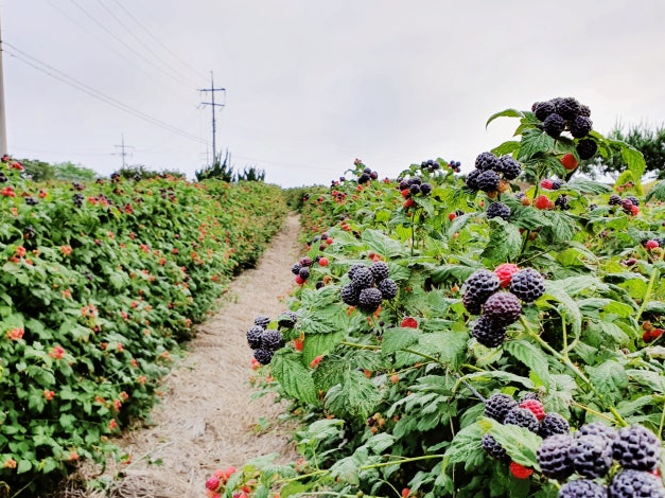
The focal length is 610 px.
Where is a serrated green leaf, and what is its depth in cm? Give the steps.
Pixel: (294, 377)
Edge pixels: (276, 353), (315, 405)
Size in pixels = √((315 - 276)² + (405 - 353)²) = 65 px
True size ≈ 4.5 cm
Depth = focal length × true size / size in pixels = 610 × 4.5 / 65 = 42.2 cm
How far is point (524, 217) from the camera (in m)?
0.41
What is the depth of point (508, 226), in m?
0.40
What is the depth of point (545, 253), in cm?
45.8
